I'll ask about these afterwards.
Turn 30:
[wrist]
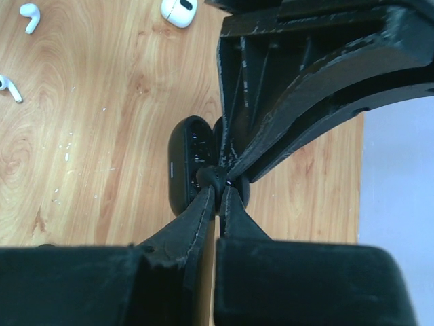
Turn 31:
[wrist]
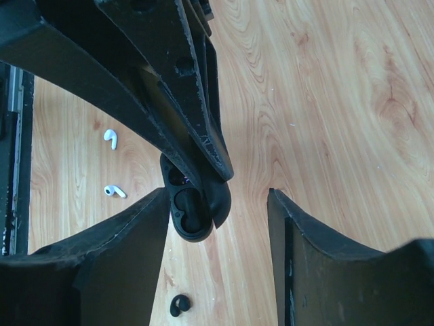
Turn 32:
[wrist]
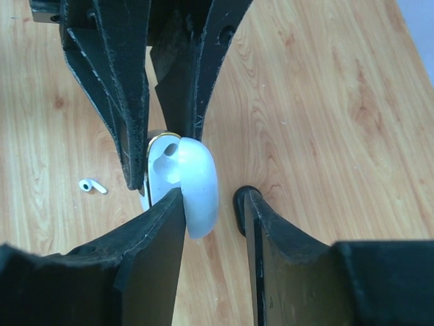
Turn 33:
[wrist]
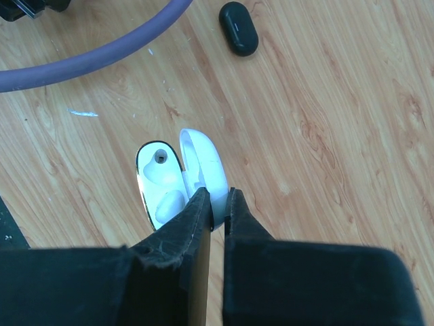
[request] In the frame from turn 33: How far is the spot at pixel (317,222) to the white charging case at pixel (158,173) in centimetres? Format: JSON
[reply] {"estimate_cm": 31.7}
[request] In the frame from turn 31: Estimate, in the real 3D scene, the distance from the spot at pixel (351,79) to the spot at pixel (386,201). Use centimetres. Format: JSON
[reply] {"estimate_cm": 17.9}
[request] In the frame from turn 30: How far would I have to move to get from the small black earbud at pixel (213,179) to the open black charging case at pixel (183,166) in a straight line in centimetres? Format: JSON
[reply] {"estimate_cm": 2.7}
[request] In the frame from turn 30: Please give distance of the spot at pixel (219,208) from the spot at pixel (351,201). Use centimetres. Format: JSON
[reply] {"estimate_cm": 47.5}
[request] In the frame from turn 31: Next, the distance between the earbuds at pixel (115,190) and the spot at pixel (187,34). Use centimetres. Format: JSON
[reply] {"estimate_cm": 36.1}
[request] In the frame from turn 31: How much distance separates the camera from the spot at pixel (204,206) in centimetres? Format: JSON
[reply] {"estimate_cm": 17.3}
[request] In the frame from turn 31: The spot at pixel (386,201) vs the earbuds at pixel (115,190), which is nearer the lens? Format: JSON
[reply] {"estimate": "spot at pixel (386,201)"}
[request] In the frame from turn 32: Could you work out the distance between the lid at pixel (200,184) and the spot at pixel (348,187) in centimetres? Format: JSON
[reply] {"estimate_cm": 34.1}
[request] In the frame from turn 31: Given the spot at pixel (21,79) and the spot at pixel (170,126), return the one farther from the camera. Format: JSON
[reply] {"estimate": "spot at pixel (21,79)"}
